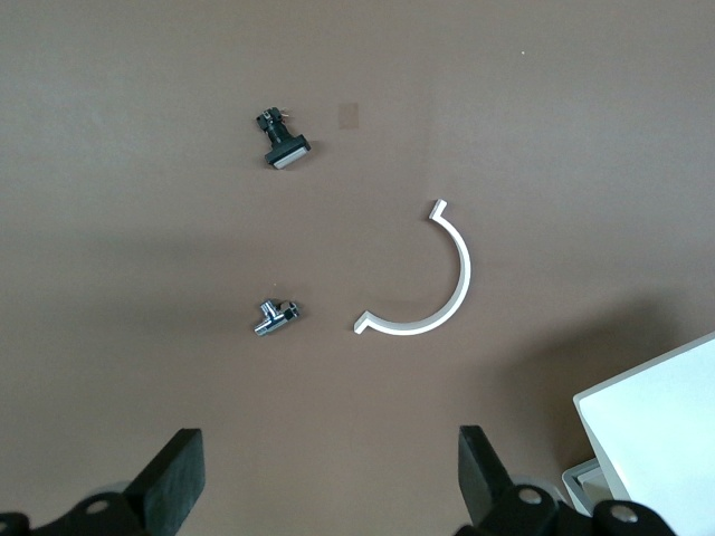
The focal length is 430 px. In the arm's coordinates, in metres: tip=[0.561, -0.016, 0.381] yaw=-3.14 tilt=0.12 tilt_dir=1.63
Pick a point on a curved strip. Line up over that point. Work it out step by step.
Curved strip: at (369, 321)
Going straight down, the gripper lands at: (350, 258)
Error right in the image ~ 0.022 m
Error up in the image ~ -0.076 m
Image right, in the arm's axes = (cos(yaw), sin(yaw)) = (cos(-3.14), sin(-3.14)) = (-1.000, -0.002)
Image up, in the arm's axes = (-sin(yaw), cos(yaw)) = (0.002, -1.000)
Move = error right * image right + error up * image up = 0.022 * (-1.000, -0.002) + (-0.076) * (0.002, -1.000) = (-0.022, 0.076) m
Target = tip + move = (0.561, -0.016) + (-0.022, 0.076) = (0.539, 0.060) m
Distance to move = sqrt((-0.022)**2 + 0.076**2) = 0.079 m
Already lined up (within 0.02 m)? 0.079 >= 0.02, so no
